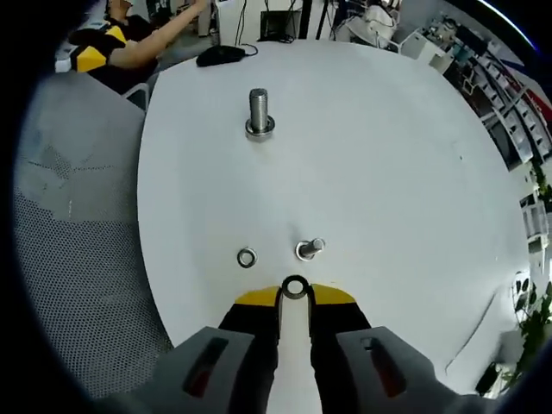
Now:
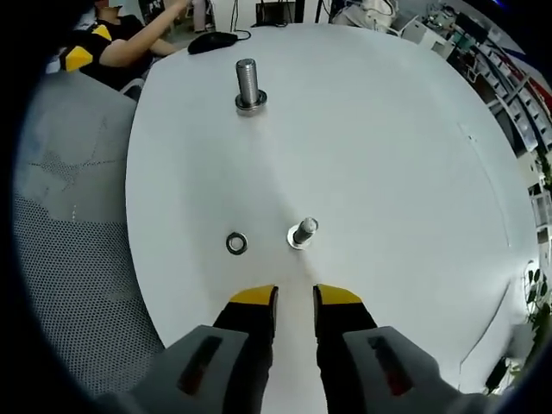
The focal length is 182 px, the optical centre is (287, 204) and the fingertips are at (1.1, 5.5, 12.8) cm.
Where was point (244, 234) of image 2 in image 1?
[253, 250]
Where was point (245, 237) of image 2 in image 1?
[254, 253]
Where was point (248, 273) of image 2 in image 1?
[257, 283]
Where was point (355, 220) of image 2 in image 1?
[357, 236]
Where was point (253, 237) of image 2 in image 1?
[262, 252]
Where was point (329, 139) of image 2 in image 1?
[332, 163]
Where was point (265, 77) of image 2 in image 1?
[272, 100]
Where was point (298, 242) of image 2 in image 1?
[305, 255]
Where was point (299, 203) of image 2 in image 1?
[305, 221]
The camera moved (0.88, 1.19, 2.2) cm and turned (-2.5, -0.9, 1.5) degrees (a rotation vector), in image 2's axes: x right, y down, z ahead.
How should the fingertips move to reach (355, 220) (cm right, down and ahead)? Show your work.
In image 1: (357, 236)
Lens distortion: small
With the camera's turn undone = (357, 236) rotated by (2.5, 0.9, -1.5) degrees = (361, 226)
Disparity in x = 361 - 355 = 6 px, too small to triangulate
Depth ≈ 16.0 cm
Right of the camera ≈ 6.3 cm
Down from the camera ≈ 1.5 cm
Offset = (right, down, depth) - fingertips = (6.3, 1.5, 16.0) - (1.1, 5.5, 12.8) = (5.2, -4.0, 3.2) cm
Is that point where the fingertips would close? no
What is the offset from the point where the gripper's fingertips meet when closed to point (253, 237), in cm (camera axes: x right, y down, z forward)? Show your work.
In image 1: (262, 252)
Lens distortion: small
With the camera's turn undone = (262, 252) rotated by (2.5, 0.9, -1.5) degrees = (266, 244)
Disparity in x = 266 - 253 = 13 px
Pixels from centre = 266 - 287 = -21 px
Depth = (focal length × move right - pixels from centre × move ahead) / disparity = (182 × 0.88 - (-21) × 2.2) / 13 = (160.16 - (-46.2)) / 13 = 206.36 / 13 = 15.9 cm
Right of the camera ≈ -3.1 cm
Down from the camera ≈ 3.0 cm
Offset = (right, down, depth) - fingertips = (-3.1, 3.0, 15.9) - (1.1, 5.5, 12.8) = (-4.2, -2.5, 3.1) cm
Is that point where the fingertips would close? no
